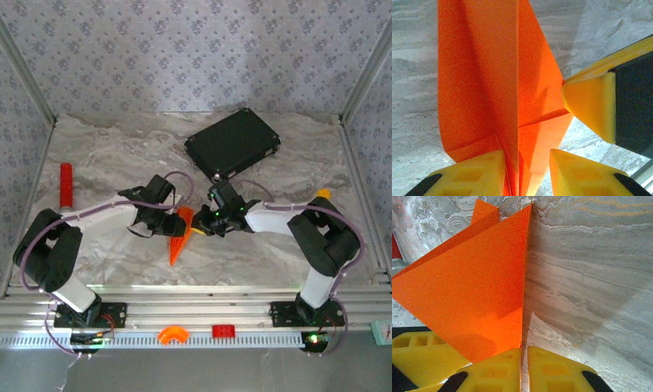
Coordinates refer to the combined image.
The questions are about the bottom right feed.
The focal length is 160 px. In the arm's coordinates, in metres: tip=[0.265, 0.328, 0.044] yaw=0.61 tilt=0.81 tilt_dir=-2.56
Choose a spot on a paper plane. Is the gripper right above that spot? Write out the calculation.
Paper plane: at (473, 290)
Going straight down, the gripper lands at: (553, 333)
Gap right in the image ≈ -0.035 m
Gap up in the image ≈ 0.033 m
Image right, in the arm's axes = (cos(yaw), sin(yaw)) = (cos(0.61), sin(0.61)) = (0.820, 0.573)
Image up, in the arm's axes = (-sin(yaw), cos(yaw)) = (-0.573, 0.820)
Move = gap right * image right + gap up * image up = -0.035 * (0.820, 0.573) + 0.033 * (-0.573, 0.820) = (-0.048, 0.007) m
Goal = tip + move = (0.265, 0.328) + (-0.048, 0.007) = (0.217, 0.335) m
Distance to move = sqrt((-0.048)^2 + 0.007^2) = 0.049 m
Lined up (within 0.02 m)? 0.049 >= 0.02, so no
